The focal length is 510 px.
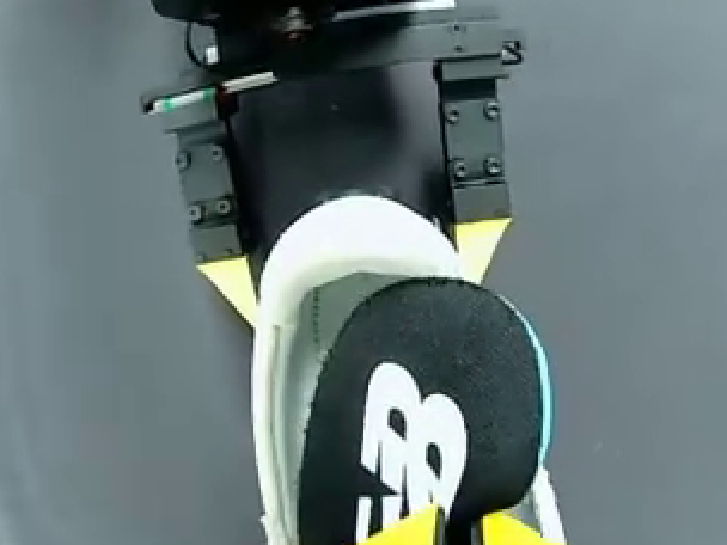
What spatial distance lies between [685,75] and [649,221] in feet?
0.323

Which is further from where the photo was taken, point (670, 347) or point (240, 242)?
point (670, 347)

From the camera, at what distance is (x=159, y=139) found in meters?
0.236

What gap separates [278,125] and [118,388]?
0.148m

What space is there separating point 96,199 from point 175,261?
0.061m

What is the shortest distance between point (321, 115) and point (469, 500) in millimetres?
188

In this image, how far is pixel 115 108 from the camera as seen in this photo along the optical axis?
24.0 centimetres

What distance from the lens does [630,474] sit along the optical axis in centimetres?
20.8

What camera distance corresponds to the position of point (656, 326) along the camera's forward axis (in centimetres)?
21.5

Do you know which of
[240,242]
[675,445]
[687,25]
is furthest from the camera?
[687,25]

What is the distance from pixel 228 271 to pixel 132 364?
84 millimetres

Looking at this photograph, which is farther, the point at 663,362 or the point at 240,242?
the point at 663,362

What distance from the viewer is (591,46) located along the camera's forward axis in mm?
233

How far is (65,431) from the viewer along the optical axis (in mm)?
222

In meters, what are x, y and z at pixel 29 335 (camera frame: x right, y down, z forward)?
(-0.184, 0.028, 0.228)

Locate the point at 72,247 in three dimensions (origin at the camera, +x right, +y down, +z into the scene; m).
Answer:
(-0.154, -0.017, 0.232)

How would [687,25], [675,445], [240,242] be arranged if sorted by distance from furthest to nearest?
[687,25] > [675,445] > [240,242]

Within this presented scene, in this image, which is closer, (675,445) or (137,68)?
(675,445)

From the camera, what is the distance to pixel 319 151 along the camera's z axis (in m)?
0.231

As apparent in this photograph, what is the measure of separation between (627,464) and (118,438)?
25.5 centimetres

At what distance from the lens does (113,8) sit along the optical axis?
0.818ft

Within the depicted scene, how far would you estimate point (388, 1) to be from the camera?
5.74 inches

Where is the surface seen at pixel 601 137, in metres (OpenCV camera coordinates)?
(0.117, -0.071, 0.227)
